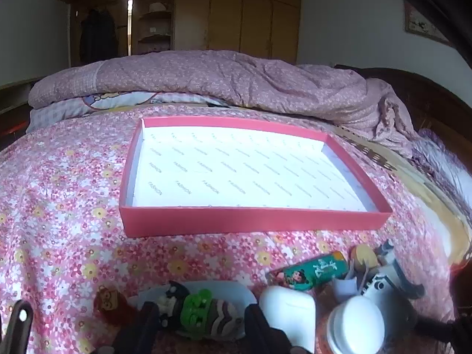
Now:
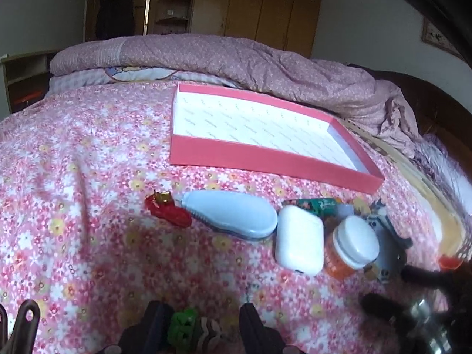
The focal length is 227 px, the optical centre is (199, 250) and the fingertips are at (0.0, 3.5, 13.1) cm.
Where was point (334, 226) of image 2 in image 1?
[330, 308]
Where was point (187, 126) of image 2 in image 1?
[152, 175]
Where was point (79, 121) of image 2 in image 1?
[34, 180]
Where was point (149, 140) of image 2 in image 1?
[107, 200]
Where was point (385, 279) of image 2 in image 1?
[391, 346]
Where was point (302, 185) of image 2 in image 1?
[293, 241]
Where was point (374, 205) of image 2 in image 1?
[380, 249]
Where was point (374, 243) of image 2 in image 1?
[377, 331]
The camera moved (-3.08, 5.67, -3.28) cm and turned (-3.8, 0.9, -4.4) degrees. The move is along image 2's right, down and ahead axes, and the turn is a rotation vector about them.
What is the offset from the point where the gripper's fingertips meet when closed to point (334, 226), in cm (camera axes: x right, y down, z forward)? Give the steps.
Same point in image 1: (330, 308)
Lens distortion: too large to triangulate
Depth by eye ≈ 17.5 cm
Right of the camera ≈ 12.0 cm
Down from the camera ≈ -2.2 cm
From the fingertips = (right, down, depth) - fingertips = (12.0, -2.2, 17.5) - (0.0, 3.5, 13.1) = (12.0, -5.7, 4.4) cm
Would closing now pinch that exact spot? no
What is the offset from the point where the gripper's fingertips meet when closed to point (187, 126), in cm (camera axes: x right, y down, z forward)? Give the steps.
Same point in image 1: (152, 175)
Lens distortion: large, but it mostly cancels out here
With the camera's turn undone = (152, 175) rotated by (3.8, -0.9, 4.4) degrees = (154, 154)
Shift in x = 154 - 187 = -33 px
Pixels from centre = 154 - 199 = -45 px
Depth = (focal length × move right - pixels from centre × move ahead) / shift = (227 × (-3.08) - (-45) × (-3.28)) / (-33) = (-699.16 - 147.6) / (-33) = -846.76 / (-33) = 25.7 cm
Right of the camera ≈ -1.5 cm
Down from the camera ≈ -15.8 cm
From the fingertips = (right, down, depth) - fingertips = (-1.5, -15.8, 25.7) - (0.0, 3.5, 13.1) = (-1.5, -19.3, 12.6) cm
Would closing now pinch that exact spot? no
